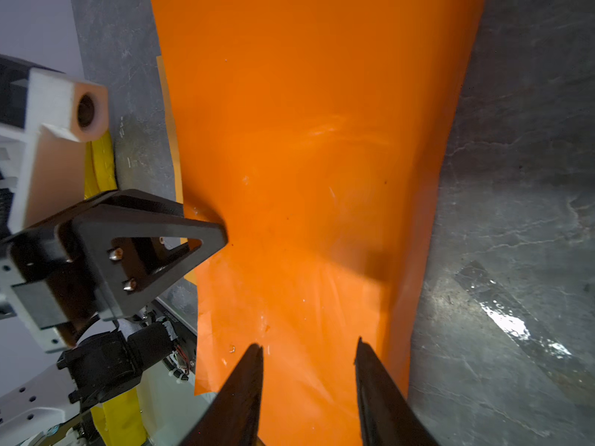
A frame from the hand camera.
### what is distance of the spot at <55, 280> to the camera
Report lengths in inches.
5.5 in or so.

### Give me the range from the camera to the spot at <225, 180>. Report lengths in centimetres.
Depth: 16.1 cm.

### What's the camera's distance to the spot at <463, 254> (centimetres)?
The depth is 15.2 cm.

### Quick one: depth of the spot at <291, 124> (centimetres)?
Somewhere near 12.5 cm.

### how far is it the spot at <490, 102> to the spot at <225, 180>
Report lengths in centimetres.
It's about 15.6 cm.

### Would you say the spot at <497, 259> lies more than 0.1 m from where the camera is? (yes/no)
yes

